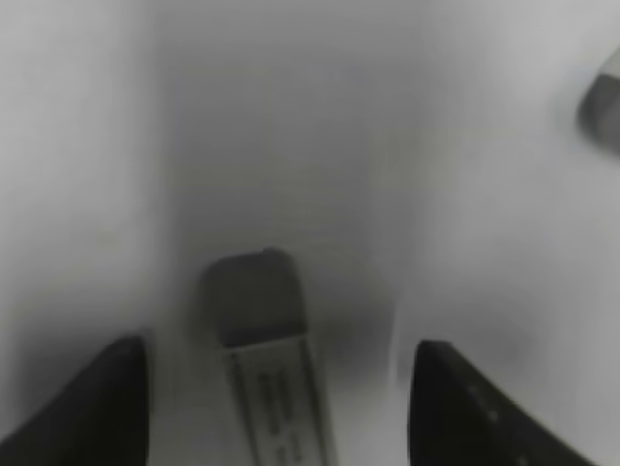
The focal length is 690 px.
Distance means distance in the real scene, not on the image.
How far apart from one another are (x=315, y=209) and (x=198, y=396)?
0.043 m

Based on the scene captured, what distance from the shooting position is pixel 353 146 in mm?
115

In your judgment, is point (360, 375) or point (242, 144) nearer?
point (242, 144)

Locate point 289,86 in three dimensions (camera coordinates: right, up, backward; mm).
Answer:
(-3, 23, -109)

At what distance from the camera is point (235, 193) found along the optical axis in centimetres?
11.4

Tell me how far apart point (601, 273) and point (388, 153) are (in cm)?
5.1

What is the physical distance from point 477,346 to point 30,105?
0.093m

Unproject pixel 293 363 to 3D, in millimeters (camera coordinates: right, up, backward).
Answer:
(-3, -23, -121)

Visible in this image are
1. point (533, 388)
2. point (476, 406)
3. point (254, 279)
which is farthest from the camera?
point (533, 388)

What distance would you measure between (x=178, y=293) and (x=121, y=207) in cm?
1.9

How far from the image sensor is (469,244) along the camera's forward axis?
0.420 ft

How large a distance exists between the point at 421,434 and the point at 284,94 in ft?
0.194

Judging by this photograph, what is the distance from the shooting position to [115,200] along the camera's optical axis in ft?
0.362

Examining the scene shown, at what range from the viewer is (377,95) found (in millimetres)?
112

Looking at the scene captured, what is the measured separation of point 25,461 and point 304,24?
2.82 inches

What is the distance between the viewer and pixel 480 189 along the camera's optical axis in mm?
124

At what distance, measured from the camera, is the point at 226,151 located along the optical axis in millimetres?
111

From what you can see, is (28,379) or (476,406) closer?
(476,406)

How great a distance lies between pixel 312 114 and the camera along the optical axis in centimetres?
11.1

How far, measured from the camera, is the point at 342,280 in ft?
0.412

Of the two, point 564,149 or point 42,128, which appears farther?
point 564,149

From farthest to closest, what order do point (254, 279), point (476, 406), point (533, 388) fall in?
point (533, 388)
point (254, 279)
point (476, 406)

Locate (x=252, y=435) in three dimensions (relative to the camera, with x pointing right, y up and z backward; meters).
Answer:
(-0.010, -0.037, -0.125)
